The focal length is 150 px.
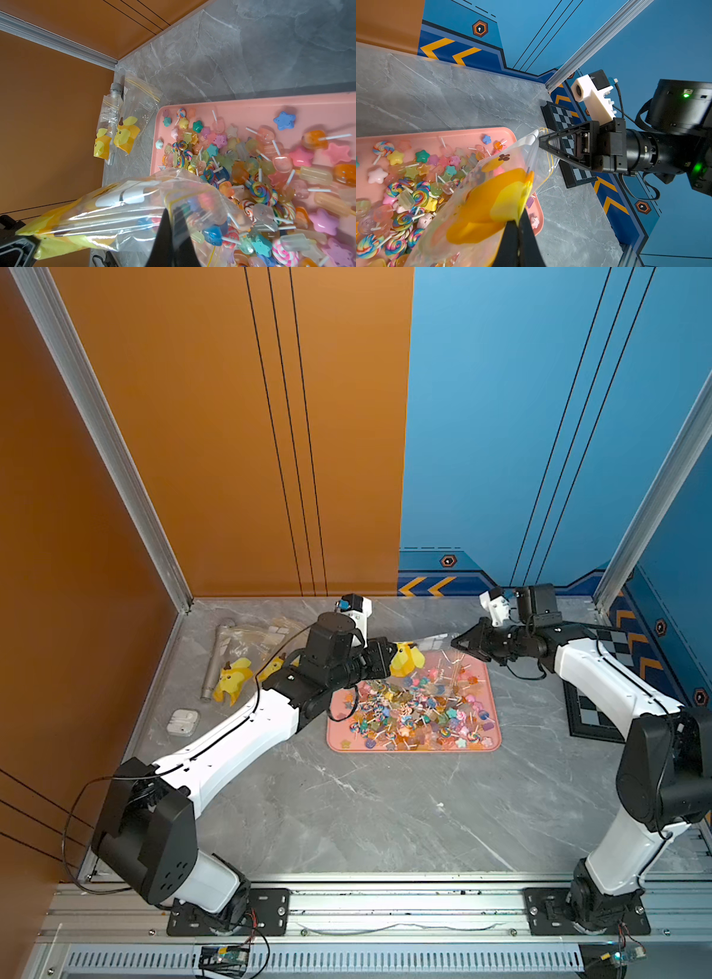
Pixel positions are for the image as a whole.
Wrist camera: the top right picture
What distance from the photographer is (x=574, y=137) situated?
9.96 inches

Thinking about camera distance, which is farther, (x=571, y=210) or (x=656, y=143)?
(x=571, y=210)

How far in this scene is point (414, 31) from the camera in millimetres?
328

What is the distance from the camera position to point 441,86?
361 millimetres

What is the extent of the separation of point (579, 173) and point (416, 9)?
0.611m

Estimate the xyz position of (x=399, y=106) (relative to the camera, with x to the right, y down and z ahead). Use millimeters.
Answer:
(-276, -52, 280)

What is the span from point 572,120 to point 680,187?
40.1 centimetres

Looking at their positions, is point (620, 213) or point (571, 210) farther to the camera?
point (620, 213)

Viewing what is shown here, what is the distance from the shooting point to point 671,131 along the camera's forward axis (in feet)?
0.714

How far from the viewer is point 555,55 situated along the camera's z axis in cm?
63.6

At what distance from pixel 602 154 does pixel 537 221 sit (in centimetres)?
24.9

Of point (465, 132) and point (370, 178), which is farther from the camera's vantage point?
point (465, 132)

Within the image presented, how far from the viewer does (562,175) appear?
1.759ft

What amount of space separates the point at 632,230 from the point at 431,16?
91.4cm

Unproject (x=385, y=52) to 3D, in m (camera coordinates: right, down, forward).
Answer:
(-0.337, -0.172, 0.302)

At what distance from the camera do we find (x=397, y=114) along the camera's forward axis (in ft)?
0.893

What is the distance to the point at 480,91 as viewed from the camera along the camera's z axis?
445 millimetres
